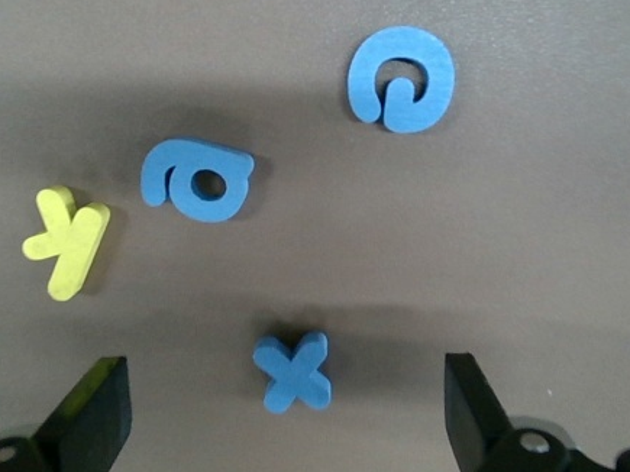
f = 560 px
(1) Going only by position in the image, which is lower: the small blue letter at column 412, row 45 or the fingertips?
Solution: The fingertips are lower in the image.
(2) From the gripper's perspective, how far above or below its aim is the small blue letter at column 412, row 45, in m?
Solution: The up/down move of the end effector in its own frame that lines it up with the small blue letter at column 412, row 45 is 0.094 m up.
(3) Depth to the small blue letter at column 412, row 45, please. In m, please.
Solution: The distance between the camera and the small blue letter at column 412, row 45 comes out to 0.165 m.
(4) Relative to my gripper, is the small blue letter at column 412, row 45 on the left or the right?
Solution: To center on the small blue letter at column 412, row 45, the arm must translate right.
